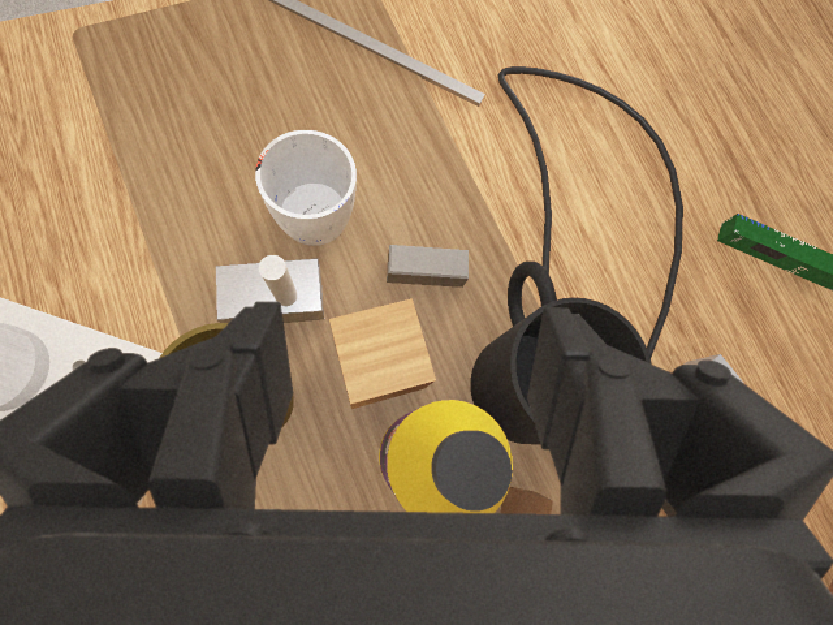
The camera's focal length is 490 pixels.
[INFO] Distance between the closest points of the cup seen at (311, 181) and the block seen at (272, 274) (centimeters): 1.5
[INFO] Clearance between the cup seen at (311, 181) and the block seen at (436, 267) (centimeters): 3.4
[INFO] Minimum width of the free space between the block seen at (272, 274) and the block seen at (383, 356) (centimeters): 1.4
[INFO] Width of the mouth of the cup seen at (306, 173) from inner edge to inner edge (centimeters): 5.8
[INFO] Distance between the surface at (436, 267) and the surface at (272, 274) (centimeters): 12.2
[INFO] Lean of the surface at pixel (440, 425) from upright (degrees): 29
